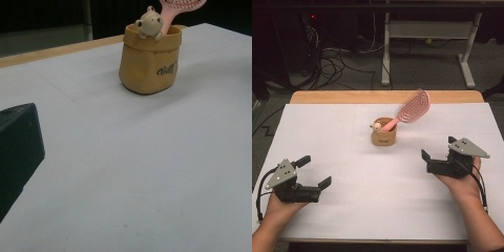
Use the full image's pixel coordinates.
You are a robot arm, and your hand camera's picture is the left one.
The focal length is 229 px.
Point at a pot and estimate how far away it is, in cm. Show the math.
Position in the image: (150, 60)
Edges: (121, 55), (177, 62)
Apparent size = sqrt((177 - 121)**2 + (62 - 55)**2) = 56 px
Physical size ~ 7.4 cm
Depth = focal length * physical size / apparent size = 229 * 7.4 / 56 = 30.3 cm
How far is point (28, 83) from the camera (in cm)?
31.8
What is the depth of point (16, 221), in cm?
15.8
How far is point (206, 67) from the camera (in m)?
0.408
